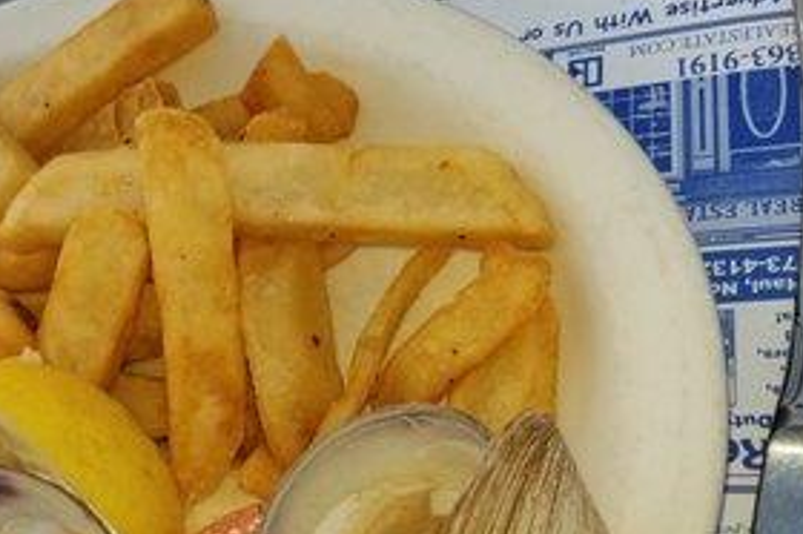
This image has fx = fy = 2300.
range point (391, 386) to the broiled seafood platter located at (124, 500) ... 2.6 inches.
distance from camera to the broiled seafood platter ... 20.7 inches.
distance from camera to the french fry located at (308, 193) ... 21.2 inches.
the pile of french fries camera range ... 21.2 inches.
the white ceramic plate located at (603, 420) depth estimate ... 20.5 inches.
the french fry located at (308, 193) distance from the white ceramic plate located at (603, 420) ... 3.4 inches.
camera-to-point (391, 386) distance ... 21.0 inches.
